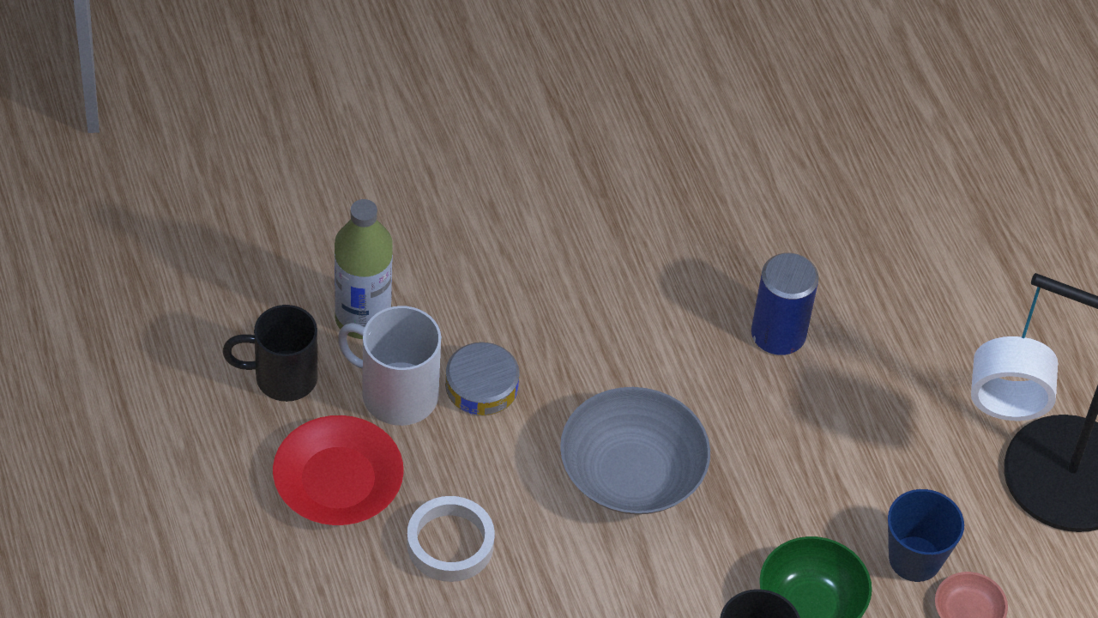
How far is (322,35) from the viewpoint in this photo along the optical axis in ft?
12.590

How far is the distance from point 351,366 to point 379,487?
0.571 ft

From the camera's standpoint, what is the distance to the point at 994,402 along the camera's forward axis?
11.022ft

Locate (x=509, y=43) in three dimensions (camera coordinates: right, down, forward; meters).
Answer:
(-0.050, -0.336, 3.847)

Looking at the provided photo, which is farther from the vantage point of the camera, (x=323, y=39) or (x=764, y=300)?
(x=323, y=39)

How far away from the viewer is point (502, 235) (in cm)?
366.8

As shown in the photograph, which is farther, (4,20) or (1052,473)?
(4,20)

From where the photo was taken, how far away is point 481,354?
352.3 centimetres

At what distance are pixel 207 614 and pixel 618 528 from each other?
0.473 m

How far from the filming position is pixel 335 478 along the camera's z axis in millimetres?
3449

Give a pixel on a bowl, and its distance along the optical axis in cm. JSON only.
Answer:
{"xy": [635, 450], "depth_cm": 349.4}

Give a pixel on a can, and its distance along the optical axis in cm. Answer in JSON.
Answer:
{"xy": [482, 378], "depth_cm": 350.2}

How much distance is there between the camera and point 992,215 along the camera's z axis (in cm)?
372.7

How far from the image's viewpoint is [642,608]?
3.376m

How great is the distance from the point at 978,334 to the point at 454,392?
63.6 centimetres

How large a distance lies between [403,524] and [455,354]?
0.222 m

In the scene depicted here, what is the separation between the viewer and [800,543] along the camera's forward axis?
3395mm

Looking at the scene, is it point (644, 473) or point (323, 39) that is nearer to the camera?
point (644, 473)

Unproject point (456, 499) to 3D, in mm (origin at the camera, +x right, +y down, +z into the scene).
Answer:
(-104, 214, 3418)
